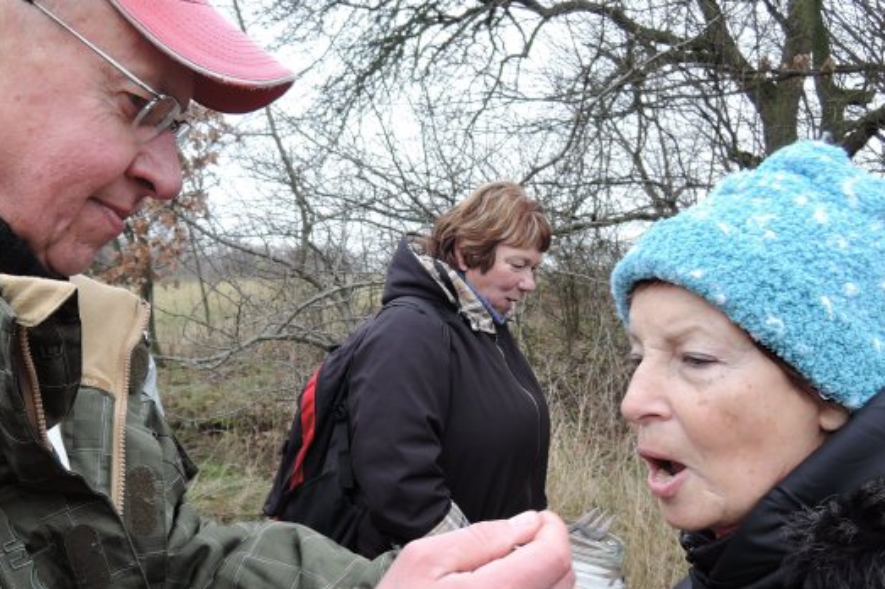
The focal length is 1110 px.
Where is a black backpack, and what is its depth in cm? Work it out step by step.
Position in the image: (330, 449)
Endpoints: (310, 527), (391, 300)
Span in the image = √((391 − 310)² + (527 − 300)²) = 241 px
Real span ≈ 35.8 cm
Depth = focal length × real span ÷ span in the image = 1110 × 35.8 ÷ 241 = 164.9 cm
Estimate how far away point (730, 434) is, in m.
0.90
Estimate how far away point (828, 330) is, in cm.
86.1
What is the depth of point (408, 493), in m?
1.53
